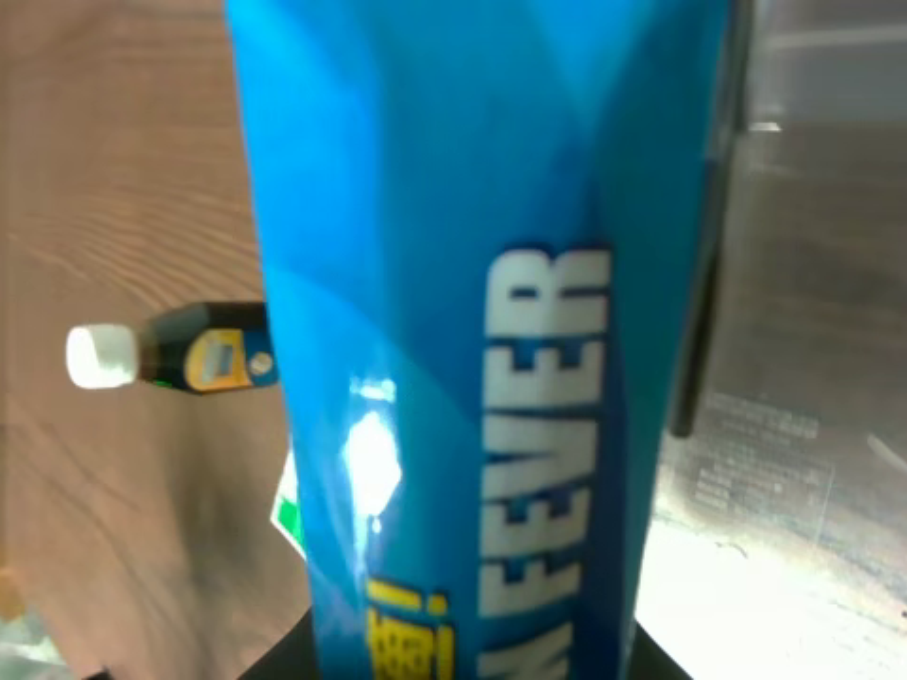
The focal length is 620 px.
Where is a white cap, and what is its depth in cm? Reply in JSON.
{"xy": [102, 346], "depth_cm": 28.7}
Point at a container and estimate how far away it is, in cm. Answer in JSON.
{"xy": [866, 518], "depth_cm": 18.2}
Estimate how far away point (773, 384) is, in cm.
19.7
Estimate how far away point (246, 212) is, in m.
0.394
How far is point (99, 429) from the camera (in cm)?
58.5
